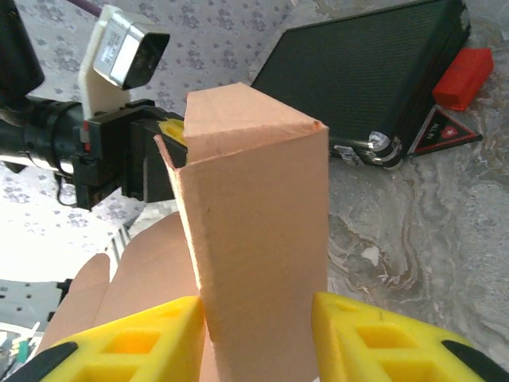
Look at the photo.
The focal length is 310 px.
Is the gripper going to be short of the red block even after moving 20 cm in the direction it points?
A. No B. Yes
B.
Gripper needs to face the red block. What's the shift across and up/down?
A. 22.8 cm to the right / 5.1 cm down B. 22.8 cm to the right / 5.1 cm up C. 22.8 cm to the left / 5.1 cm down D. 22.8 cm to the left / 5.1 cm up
B.
